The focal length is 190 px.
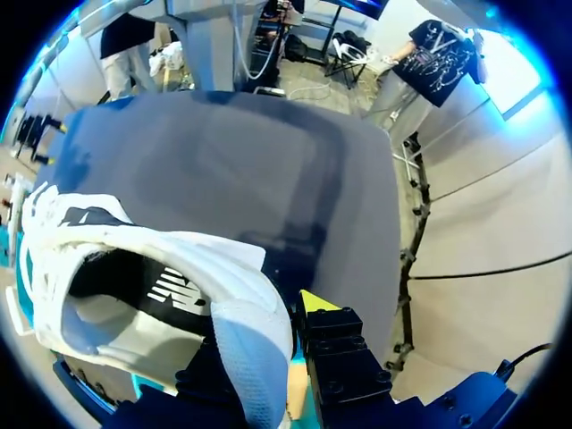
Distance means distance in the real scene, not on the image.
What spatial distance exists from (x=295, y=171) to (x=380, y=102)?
1.28 m

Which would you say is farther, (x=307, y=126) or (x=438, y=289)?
(x=438, y=289)

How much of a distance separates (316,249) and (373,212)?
0.20m

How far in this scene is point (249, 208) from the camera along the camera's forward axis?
41.6 cm

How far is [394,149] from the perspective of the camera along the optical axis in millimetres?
1614

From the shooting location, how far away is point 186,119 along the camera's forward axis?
44.6 centimetres

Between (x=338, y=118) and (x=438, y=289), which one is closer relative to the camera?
(x=338, y=118)

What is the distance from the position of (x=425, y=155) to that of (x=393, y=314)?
182.9 cm

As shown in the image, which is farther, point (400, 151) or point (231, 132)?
point (400, 151)

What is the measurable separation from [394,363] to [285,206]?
1726 mm

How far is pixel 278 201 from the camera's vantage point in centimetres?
43.3

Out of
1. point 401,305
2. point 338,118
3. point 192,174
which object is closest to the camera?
point 192,174

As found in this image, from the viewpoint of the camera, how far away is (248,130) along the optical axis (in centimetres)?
46.8

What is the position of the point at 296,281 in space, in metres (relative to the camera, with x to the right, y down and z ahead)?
(0.026, 0.137, 0.395)

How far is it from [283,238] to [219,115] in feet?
1.29

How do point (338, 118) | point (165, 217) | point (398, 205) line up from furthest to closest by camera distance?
point (338, 118), point (398, 205), point (165, 217)

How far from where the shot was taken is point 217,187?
415 mm

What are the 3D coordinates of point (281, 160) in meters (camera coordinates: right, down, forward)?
(-0.009, -0.148, 0.461)

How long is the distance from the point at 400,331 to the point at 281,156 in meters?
1.64

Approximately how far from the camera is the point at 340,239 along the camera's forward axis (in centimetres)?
43.8

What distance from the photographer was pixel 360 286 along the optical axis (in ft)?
1.37

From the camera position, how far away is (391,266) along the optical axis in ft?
1.47

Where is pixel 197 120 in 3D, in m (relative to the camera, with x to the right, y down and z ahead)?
(-0.252, -0.286, 0.450)
